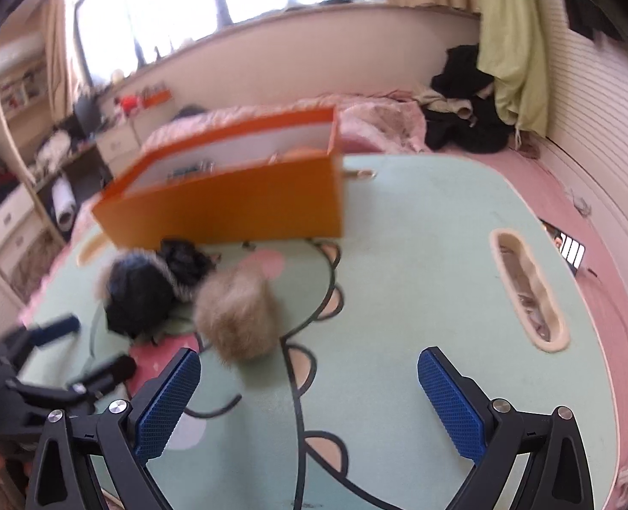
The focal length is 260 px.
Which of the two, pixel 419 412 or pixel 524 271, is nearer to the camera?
pixel 419 412

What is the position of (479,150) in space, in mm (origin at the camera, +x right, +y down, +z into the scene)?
(561, -364, 719)

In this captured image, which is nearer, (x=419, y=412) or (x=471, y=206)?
(x=419, y=412)

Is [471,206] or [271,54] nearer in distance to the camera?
[471,206]

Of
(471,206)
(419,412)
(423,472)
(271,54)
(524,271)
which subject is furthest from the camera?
(271,54)

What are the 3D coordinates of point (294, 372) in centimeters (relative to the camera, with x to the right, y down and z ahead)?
(-1.0, 6.0, 12.6)

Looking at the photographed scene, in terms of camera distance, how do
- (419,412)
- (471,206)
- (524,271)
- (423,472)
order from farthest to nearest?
(471,206)
(524,271)
(419,412)
(423,472)

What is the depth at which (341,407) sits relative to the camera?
109mm

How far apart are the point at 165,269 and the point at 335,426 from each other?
137 mm

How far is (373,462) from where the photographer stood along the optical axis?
8.7cm

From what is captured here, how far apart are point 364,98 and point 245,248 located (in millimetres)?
1050

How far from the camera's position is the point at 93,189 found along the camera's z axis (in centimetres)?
128.2

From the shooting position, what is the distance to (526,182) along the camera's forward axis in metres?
0.568

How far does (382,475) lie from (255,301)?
0.325 ft

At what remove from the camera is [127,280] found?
12.9cm

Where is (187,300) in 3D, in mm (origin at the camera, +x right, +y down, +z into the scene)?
(-91, 32, 172)

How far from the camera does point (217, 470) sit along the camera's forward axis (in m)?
0.089

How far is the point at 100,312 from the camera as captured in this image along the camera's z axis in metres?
0.177

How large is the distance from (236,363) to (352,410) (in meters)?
0.068

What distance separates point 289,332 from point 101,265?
25.0 cm

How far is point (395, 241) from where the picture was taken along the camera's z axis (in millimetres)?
183

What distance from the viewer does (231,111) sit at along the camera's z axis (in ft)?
3.044

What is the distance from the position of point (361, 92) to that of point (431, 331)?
1393 millimetres
